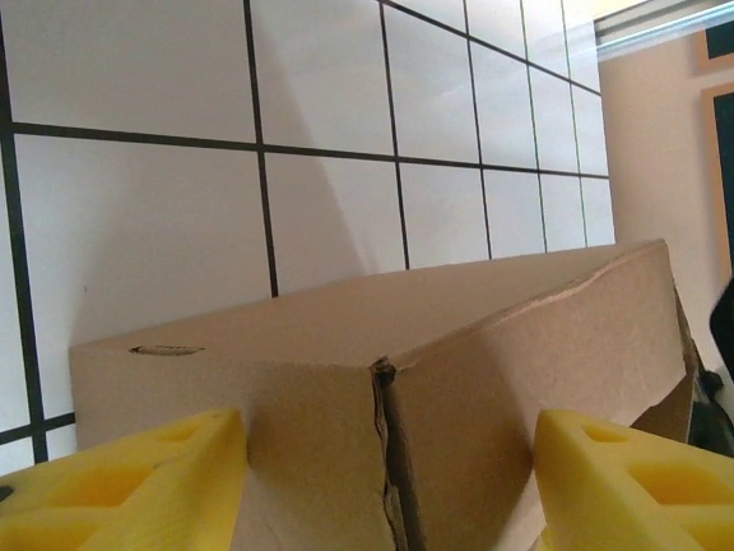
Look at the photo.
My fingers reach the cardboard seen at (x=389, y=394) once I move 0.00 meters right, 0.02 meters up and 0.01 meters back.
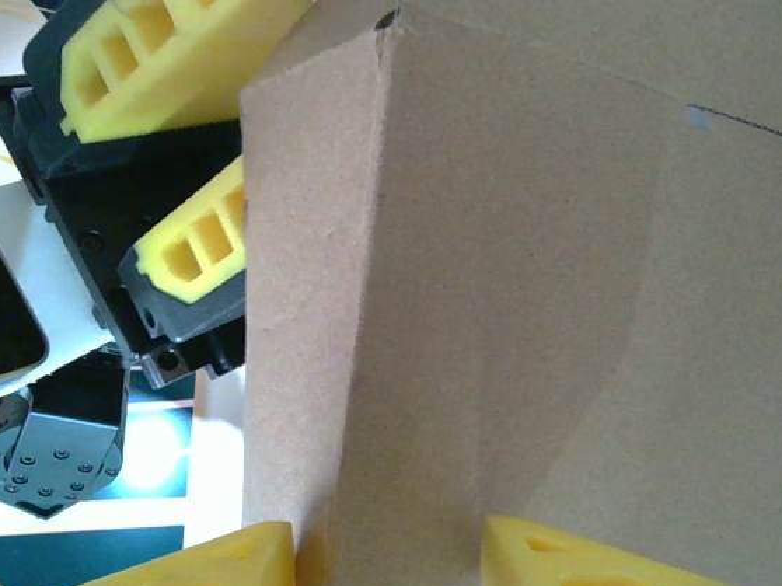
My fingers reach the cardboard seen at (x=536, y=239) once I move 0.02 meters right, 0.05 meters up and 0.02 meters forward.
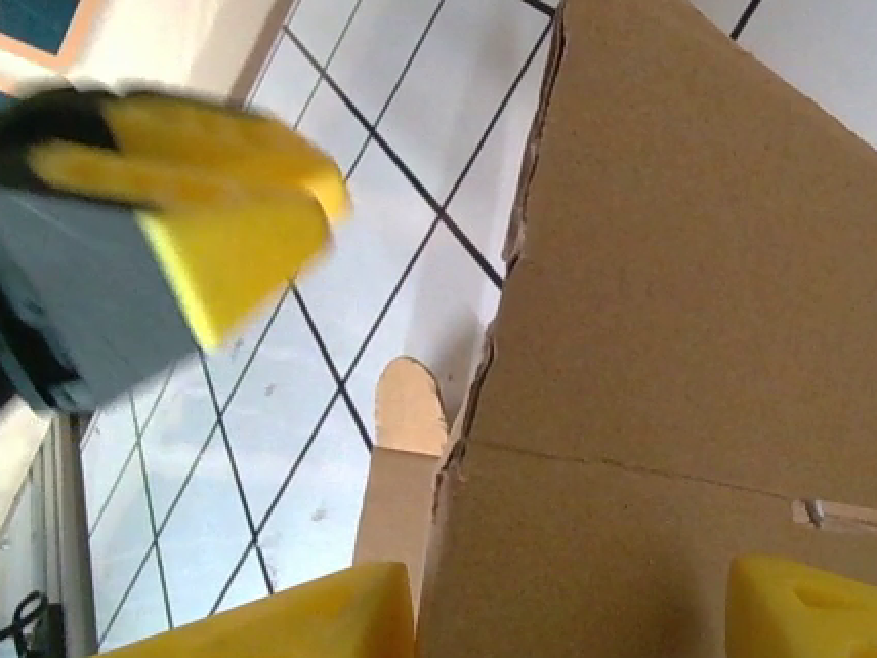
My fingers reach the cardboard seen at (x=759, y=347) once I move 0.02 meters right, 0.02 meters up and 0.02 meters forward.
